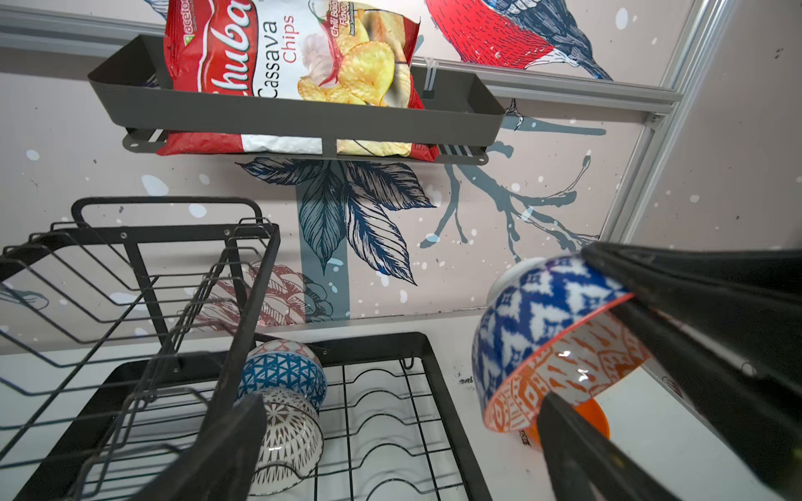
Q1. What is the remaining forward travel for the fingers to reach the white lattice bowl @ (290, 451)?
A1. Approximately 13 centimeters.

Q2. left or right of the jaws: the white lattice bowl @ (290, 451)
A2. Confirmed: left.

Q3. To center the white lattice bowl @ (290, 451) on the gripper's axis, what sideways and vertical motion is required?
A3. Move the gripper 13 centimeters to the left and 26 centimeters down.

